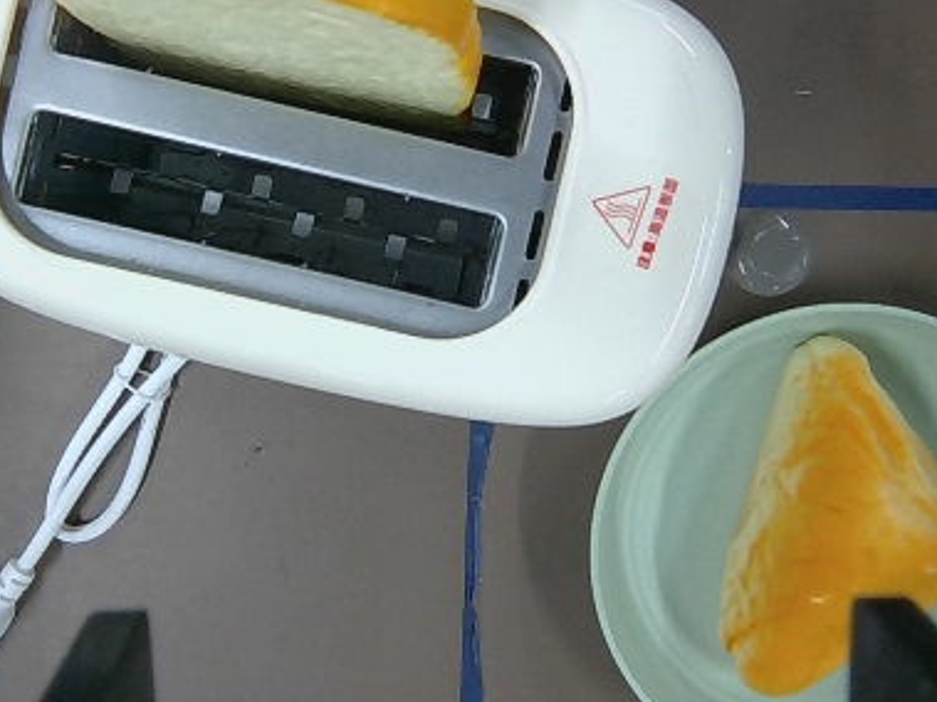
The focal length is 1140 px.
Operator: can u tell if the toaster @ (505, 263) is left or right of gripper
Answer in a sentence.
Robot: With the gripper as reference, the toaster @ (505, 263) sits to the right.
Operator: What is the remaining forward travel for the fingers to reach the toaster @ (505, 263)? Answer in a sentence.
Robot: The forward offset of the toaster @ (505, 263) from the gripper's fingertips along the tool axis is 150 mm.
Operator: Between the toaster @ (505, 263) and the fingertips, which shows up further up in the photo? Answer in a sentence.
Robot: The toaster @ (505, 263) is further up in the photo.
